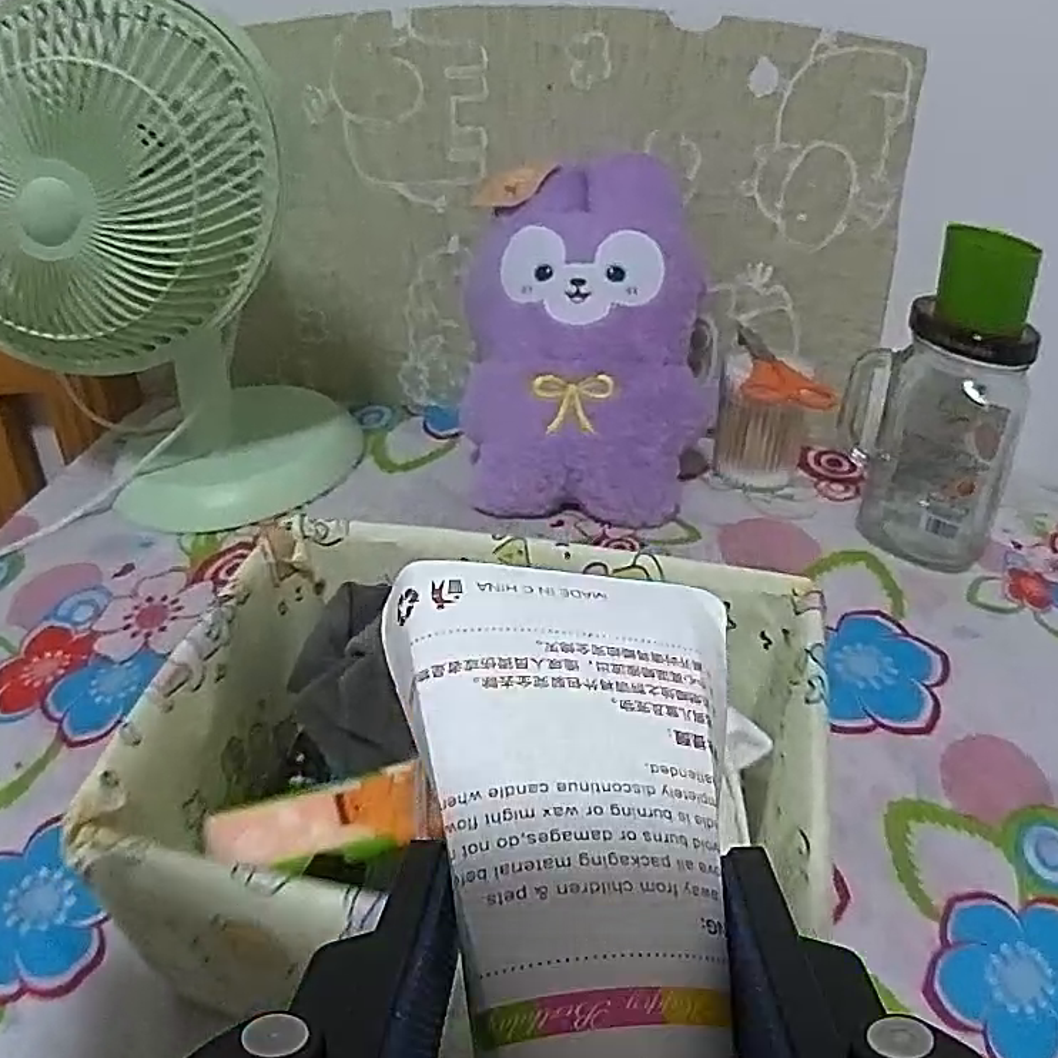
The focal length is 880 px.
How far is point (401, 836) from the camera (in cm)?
23.9
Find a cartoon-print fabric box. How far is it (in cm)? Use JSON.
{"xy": [233, 937], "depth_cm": 19.7}
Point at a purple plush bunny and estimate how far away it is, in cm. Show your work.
Position in the image: (581, 409)
Edges: (475, 340), (689, 340)
Span in pixels = 689 − 475 = 214 px
Real span ≈ 12.0 cm
Distance from the camera = focal length × real span ÷ span in pixels = 880 × 12.0 ÷ 214 = 49.3 cm
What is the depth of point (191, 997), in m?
0.247
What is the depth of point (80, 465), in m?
0.545
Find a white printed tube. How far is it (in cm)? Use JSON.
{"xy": [565, 706], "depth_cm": 11.8}
